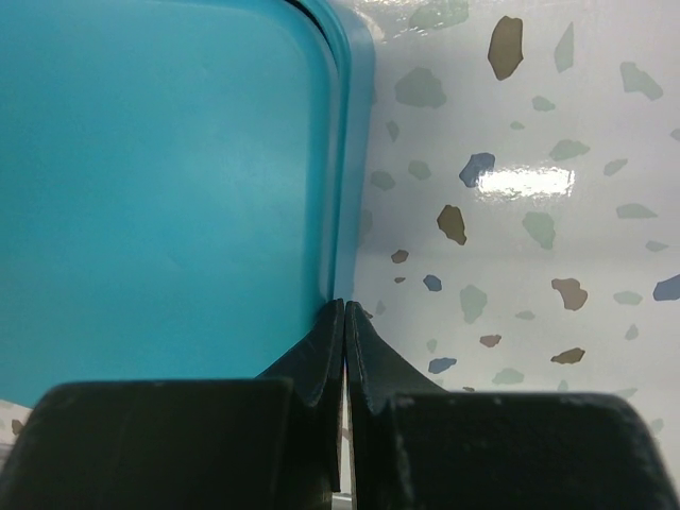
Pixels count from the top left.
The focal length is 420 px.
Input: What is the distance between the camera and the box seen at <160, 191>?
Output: about 128 mm
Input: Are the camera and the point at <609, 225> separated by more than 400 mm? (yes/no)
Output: no
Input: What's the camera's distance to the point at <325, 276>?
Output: about 135 mm
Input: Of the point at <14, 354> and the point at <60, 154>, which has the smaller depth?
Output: the point at <60, 154>
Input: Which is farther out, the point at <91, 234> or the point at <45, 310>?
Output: the point at <45, 310>
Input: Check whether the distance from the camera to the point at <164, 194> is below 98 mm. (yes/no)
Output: no
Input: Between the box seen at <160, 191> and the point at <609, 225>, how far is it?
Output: about 172 mm
